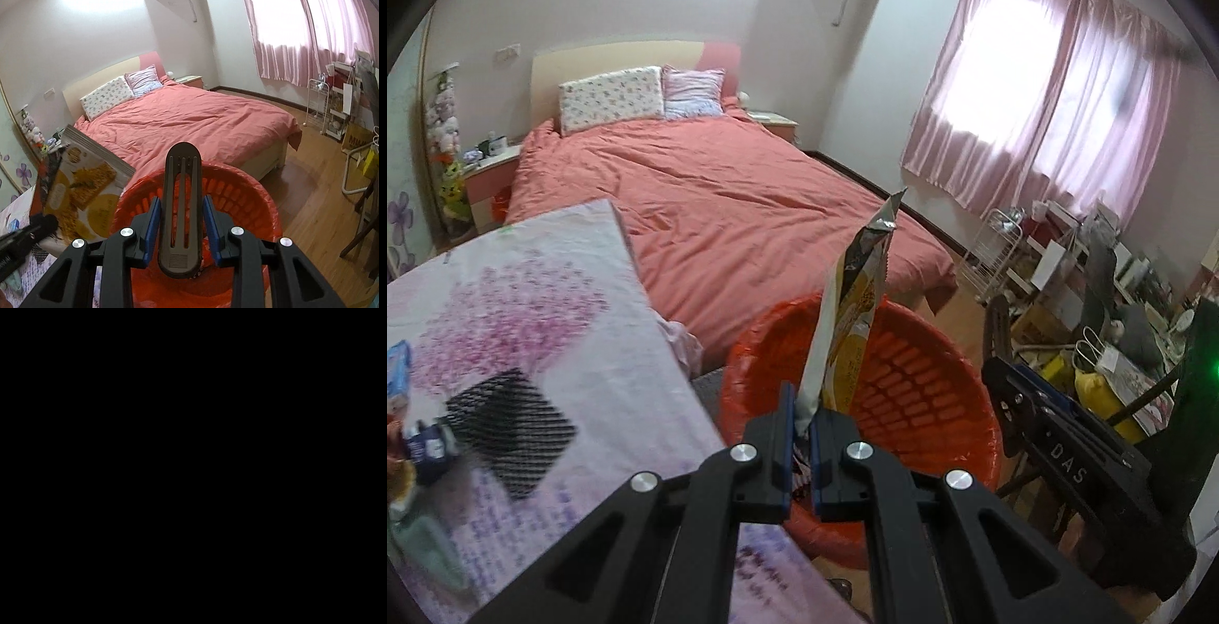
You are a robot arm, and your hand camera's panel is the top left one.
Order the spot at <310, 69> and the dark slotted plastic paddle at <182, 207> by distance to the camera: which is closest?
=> the dark slotted plastic paddle at <182, 207>
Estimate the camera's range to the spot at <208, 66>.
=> 2.69 m
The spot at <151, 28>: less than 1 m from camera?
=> no
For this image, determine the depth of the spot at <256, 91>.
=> 2.38 m
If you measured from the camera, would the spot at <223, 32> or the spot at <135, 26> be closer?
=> the spot at <135, 26>
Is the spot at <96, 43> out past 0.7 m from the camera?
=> yes
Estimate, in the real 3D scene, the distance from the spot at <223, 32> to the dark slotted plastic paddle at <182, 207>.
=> 3.00 m
